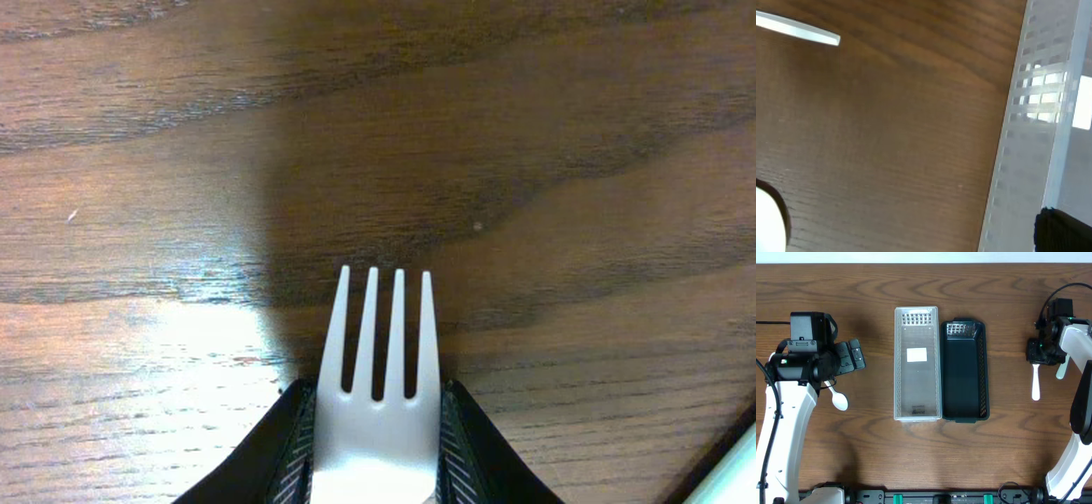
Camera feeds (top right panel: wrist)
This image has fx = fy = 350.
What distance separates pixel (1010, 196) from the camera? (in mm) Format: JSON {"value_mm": 269}
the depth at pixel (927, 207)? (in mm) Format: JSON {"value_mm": 291}
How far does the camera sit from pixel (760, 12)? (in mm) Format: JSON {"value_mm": 244}
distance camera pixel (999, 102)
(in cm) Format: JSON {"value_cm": 30.8}
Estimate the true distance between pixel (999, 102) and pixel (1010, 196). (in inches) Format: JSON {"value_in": 3.2}
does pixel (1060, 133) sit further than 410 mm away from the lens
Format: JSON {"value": false}
